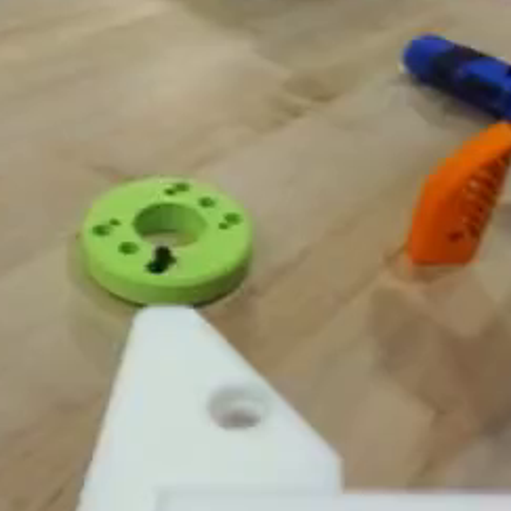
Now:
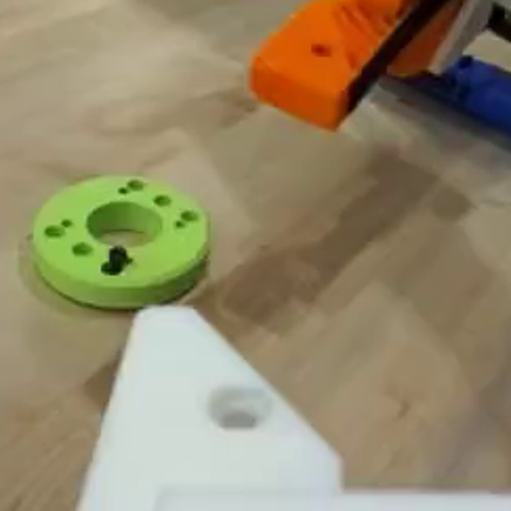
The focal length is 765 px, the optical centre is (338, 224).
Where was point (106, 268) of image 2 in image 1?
[150, 267]
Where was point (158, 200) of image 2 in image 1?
[203, 202]
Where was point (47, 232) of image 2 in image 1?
[95, 230]
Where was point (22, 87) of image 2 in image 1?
[76, 89]
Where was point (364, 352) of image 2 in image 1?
[401, 357]
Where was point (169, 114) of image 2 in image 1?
[216, 118]
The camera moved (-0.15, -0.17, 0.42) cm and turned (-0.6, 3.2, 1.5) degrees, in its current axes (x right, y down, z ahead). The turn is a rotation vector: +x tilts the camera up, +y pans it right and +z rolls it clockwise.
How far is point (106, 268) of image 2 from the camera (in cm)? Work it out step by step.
In image 1: (150, 267)
Lens distortion: small
With the camera's turn undone = (150, 267) rotated by (0.6, -3.2, -1.5) degrees = (105, 265)
Disparity in y = 265 - 268 = -3 px, too small to triangulate
Depth by eye: about 36.4 cm
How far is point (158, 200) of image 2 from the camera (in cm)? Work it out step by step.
In image 1: (203, 202)
Lens distortion: small
With the camera's turn undone = (203, 202) rotated by (0.6, -3.2, -1.5) degrees = (158, 198)
Disparity in y = 198 - 200 = -2 px, too small to triangulate
Depth by eye: about 41.8 cm
